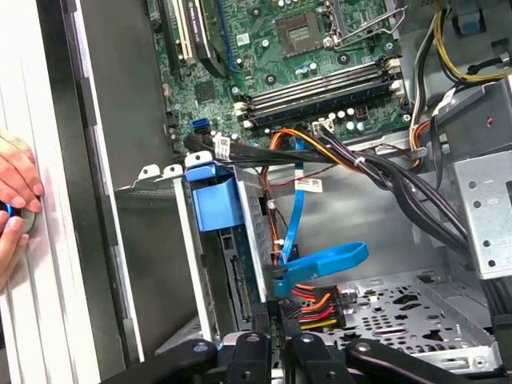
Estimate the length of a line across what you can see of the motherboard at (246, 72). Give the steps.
Physical size ≈ 24.8 cm
Edges: (161, 76), (399, 66)
Size in pixels = sqrt((399 - 161)^2 + (76 - 66)^2) = 238 px
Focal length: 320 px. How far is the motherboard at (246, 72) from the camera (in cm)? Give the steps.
Depth = focal length * physical size / size in pixels = 320 * 24.8 / 238 = 33.3 cm
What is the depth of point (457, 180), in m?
0.16
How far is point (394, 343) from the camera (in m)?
0.20
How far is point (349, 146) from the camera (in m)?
0.32
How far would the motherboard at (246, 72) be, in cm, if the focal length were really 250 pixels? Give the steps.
Depth = focal length * physical size / size in pixels = 250 * 24.8 / 238 = 26.1 cm
